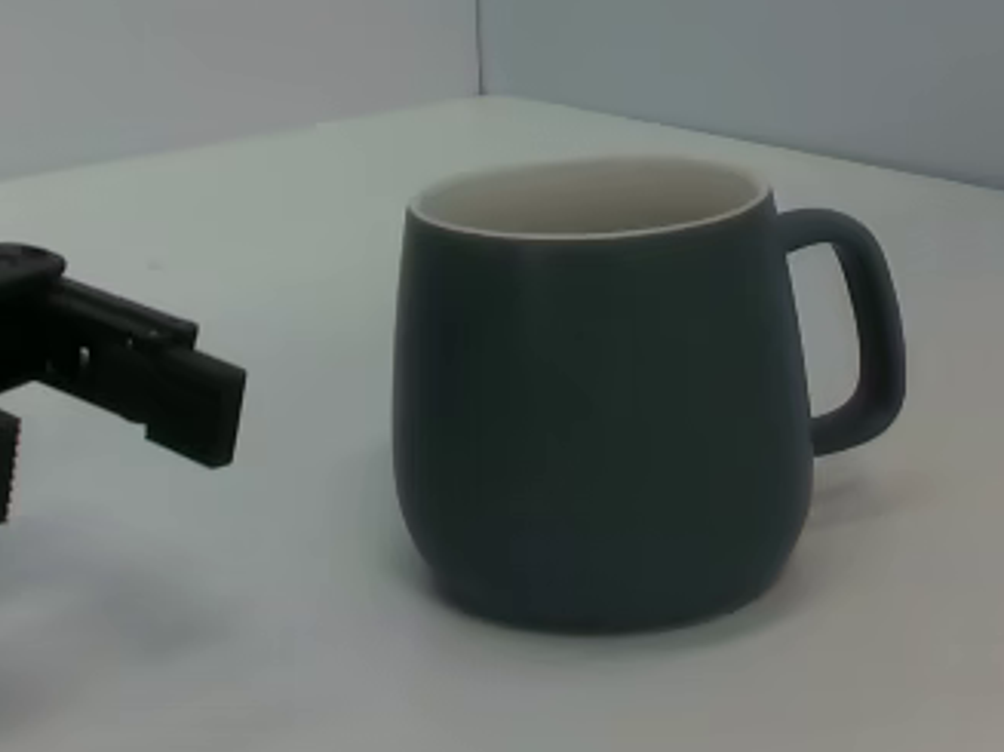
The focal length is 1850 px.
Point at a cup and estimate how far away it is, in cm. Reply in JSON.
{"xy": [606, 434], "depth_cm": 38.7}
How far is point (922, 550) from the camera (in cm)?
42.9
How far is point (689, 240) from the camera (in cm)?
38.5
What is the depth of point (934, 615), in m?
0.40
